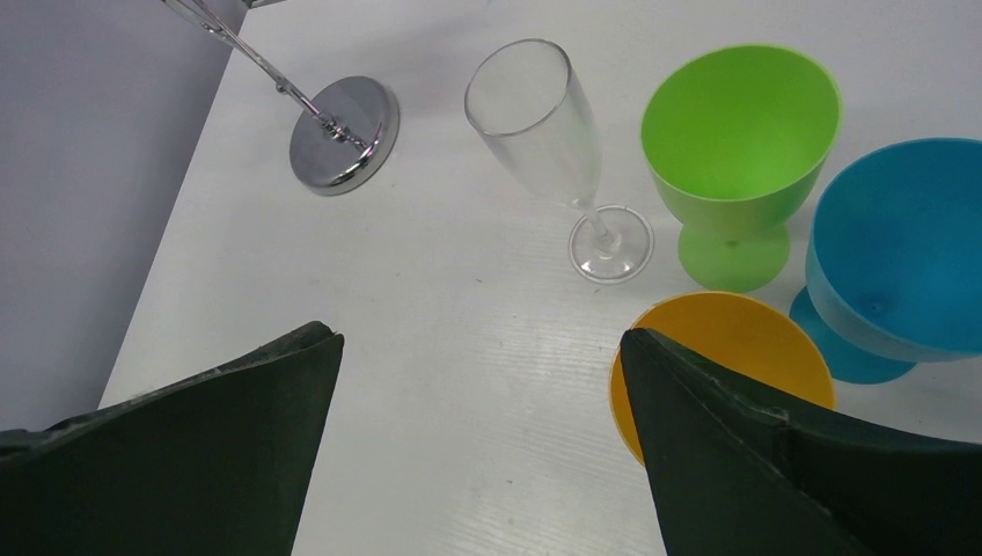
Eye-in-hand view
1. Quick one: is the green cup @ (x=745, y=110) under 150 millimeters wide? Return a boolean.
True
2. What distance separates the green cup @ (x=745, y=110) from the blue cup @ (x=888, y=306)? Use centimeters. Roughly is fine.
Around 13 centimeters, point to point.
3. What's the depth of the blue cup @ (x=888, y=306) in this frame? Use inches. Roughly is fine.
11 inches from the camera.
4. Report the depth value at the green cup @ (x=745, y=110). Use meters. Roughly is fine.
Close to 0.26 meters.
